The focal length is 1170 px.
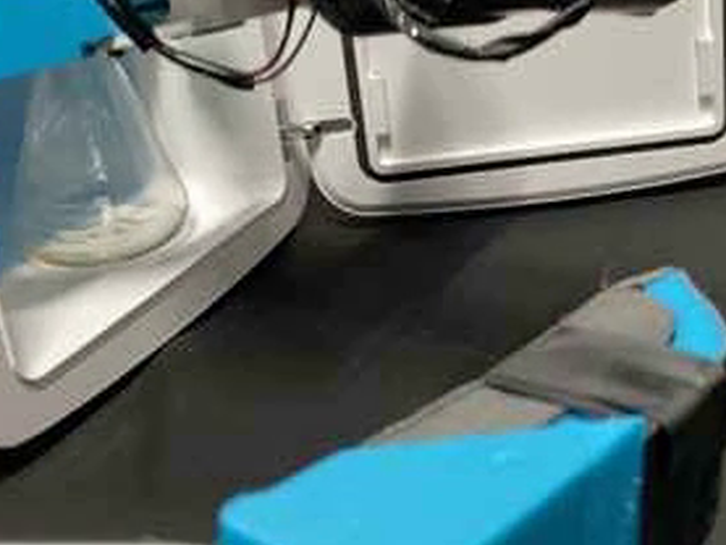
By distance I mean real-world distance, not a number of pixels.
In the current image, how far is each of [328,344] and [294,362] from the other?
19 millimetres

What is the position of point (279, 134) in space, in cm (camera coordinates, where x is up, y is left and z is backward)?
(7.3, 4.4, -62.8)

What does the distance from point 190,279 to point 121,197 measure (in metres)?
0.070

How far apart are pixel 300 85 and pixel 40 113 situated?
0.132m

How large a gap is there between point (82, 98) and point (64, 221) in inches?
2.39

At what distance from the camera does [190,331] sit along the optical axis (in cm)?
55.9

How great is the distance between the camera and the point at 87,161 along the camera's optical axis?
0.579 metres

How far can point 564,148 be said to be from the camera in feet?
2.049

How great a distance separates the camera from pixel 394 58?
0.615 metres

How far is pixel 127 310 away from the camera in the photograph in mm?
521

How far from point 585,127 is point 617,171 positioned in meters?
0.030

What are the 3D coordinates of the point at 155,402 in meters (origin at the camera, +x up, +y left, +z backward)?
(-0.053, 0.084, -0.503)

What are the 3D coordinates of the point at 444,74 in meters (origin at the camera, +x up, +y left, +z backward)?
(0.106, -0.043, -0.619)

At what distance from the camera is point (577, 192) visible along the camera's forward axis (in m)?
0.632

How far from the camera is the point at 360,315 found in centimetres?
54.9

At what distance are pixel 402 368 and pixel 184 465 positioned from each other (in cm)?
9.7

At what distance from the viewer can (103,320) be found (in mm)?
516

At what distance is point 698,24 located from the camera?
0.605m
